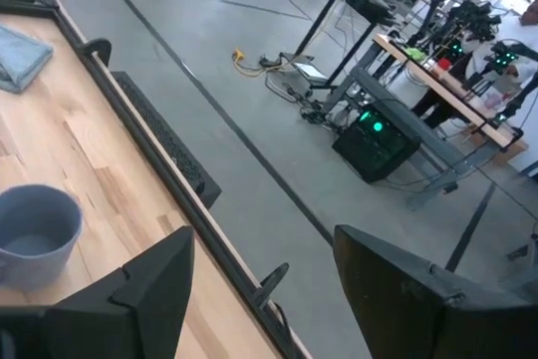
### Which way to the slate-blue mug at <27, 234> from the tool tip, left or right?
Left

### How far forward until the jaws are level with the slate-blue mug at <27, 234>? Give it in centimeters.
23.8 cm

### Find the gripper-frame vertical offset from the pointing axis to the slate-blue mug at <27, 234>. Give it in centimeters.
13.8 cm down

